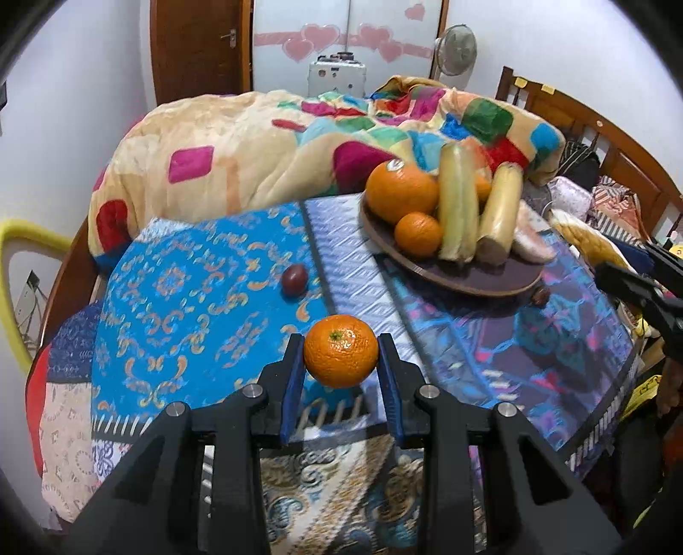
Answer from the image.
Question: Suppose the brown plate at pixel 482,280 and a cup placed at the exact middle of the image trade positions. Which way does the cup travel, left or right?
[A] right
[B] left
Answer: [A]

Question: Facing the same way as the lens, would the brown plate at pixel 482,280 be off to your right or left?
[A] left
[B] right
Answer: [B]

